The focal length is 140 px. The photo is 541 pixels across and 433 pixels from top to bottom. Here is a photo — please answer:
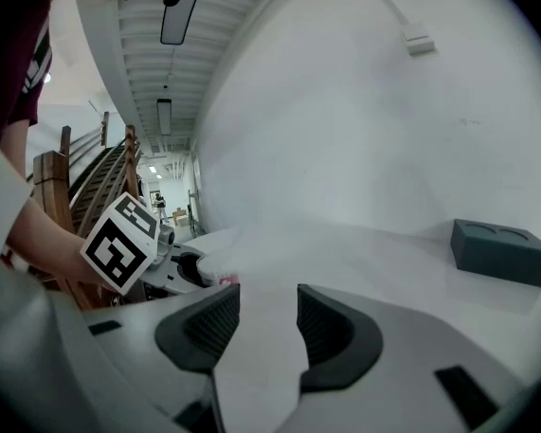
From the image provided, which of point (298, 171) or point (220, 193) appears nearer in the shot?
point (298, 171)

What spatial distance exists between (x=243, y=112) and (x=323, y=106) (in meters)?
0.70

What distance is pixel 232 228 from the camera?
61.2cm

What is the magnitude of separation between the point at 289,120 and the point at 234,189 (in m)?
0.84

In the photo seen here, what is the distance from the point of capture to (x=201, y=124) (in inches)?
77.78

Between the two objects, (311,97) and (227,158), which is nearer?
(311,97)

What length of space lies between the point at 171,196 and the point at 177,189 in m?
0.25

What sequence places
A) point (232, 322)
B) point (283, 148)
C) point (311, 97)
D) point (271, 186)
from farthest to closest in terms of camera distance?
point (271, 186) > point (283, 148) > point (311, 97) > point (232, 322)

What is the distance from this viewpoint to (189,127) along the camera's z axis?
8.369ft

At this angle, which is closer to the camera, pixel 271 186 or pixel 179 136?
pixel 271 186

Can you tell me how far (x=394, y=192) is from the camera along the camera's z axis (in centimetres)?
34.7

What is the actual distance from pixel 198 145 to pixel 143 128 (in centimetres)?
139.3

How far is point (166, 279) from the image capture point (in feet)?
0.41

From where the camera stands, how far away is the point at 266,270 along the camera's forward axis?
295 mm

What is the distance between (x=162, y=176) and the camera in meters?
3.09

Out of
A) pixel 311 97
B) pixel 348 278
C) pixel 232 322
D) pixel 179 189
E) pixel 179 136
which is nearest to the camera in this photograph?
pixel 232 322

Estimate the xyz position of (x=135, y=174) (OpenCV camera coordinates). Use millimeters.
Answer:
(-2311, -700, 1811)

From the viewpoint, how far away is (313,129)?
20.47 inches

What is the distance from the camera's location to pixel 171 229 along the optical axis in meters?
0.16

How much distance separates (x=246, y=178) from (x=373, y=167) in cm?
85.4

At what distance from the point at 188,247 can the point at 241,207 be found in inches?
41.26

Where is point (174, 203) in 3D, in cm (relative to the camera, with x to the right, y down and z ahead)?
(-249.7, -33.5, 328.7)

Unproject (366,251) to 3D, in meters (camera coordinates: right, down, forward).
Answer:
(0.232, 0.086, 0.309)
